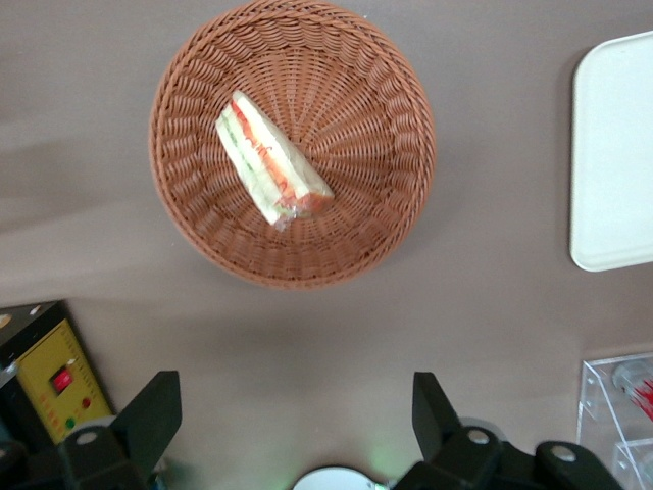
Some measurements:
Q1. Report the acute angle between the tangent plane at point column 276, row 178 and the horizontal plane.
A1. 43 degrees

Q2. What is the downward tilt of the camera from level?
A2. 68 degrees

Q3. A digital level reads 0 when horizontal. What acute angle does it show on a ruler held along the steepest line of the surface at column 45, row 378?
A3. 89 degrees

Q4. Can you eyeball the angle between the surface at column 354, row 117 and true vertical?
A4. 87 degrees

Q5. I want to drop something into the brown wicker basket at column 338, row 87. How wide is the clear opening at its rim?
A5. 273 mm

